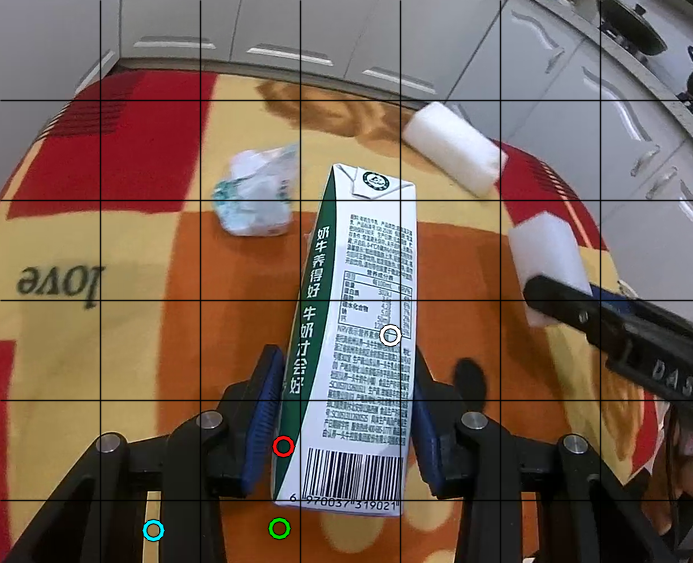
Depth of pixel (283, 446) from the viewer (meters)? The camera is separated from pixel (283, 446) by 0.084 meters.
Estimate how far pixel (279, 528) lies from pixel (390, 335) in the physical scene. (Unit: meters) The distance separating pixel (390, 335) and pixel (279, 528) is roughly 0.102 meters.
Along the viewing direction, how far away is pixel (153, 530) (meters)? The z-distance from the camera to pixel (153, 530) is 0.103 meters.
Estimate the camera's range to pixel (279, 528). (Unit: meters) From the viewpoint of this photo, pixel (279, 528) is 0.121 meters away.
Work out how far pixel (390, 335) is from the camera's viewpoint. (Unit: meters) The range from the camera to pixel (390, 335) is 0.102 meters.
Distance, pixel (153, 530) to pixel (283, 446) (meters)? In the real scene, pixel (153, 530) and pixel (283, 446) are separated by 0.093 meters, point to point.
